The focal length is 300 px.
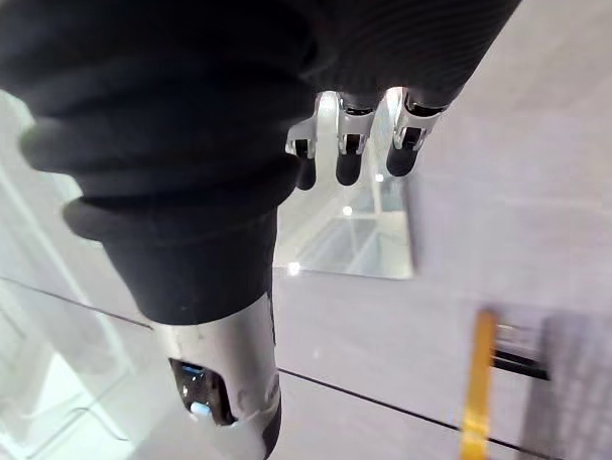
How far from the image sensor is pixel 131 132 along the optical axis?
4.5cm

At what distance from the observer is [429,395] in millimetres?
356

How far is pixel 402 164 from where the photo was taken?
0.167 m

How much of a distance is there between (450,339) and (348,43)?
31.4 cm

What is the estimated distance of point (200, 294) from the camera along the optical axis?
6.2 cm

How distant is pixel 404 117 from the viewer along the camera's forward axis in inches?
5.20

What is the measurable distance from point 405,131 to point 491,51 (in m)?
0.109

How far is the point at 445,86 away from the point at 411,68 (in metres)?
0.016

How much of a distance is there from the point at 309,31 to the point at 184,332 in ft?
0.208

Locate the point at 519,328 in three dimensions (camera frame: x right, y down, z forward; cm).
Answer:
(18.3, 8.4, 25.9)

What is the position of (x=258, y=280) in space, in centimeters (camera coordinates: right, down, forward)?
(-1.1, 1.2, 6.9)

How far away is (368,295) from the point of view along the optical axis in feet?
1.102

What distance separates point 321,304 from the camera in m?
0.386

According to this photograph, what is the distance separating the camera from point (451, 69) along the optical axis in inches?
2.99

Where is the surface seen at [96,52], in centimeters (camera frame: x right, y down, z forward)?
(-2.6, -2.2, 3.8)

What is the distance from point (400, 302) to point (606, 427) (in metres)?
0.199

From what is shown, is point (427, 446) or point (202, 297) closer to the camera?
point (202, 297)

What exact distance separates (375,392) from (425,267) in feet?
0.722

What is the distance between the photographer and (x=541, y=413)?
281 millimetres

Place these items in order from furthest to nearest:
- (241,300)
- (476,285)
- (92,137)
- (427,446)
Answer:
1. (427,446)
2. (476,285)
3. (241,300)
4. (92,137)

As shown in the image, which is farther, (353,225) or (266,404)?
(353,225)

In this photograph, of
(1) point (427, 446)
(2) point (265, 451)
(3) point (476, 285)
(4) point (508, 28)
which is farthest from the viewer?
(1) point (427, 446)
